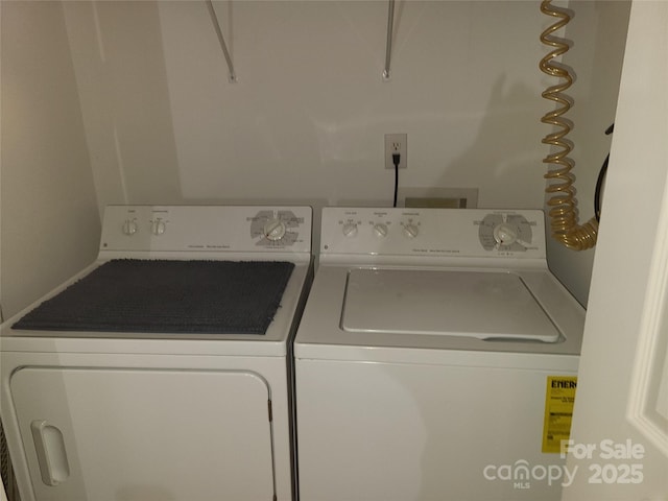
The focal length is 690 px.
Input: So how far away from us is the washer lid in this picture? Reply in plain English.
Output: Close to 5.4 ft.
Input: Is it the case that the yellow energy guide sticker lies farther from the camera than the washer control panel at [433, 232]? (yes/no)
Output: No.
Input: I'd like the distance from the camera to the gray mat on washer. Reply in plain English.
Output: Roughly 5.5 ft.
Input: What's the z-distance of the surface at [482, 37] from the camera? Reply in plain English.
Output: Roughly 6.6 ft.
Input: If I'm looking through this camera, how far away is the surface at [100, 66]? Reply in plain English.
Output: 6.9 ft or so.
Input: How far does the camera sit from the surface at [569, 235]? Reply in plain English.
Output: Depth: 5.7 ft.
